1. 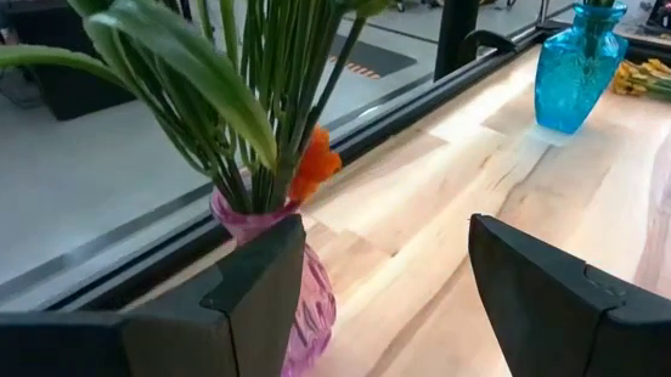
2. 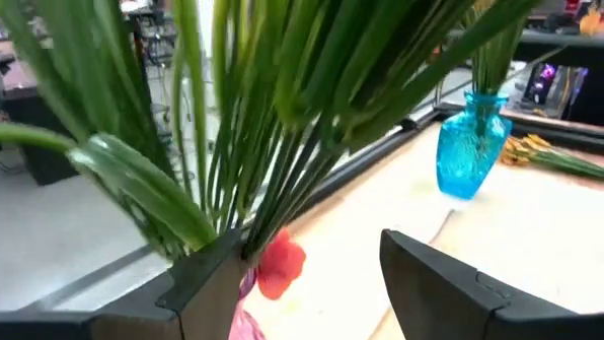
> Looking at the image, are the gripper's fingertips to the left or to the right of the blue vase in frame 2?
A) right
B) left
B
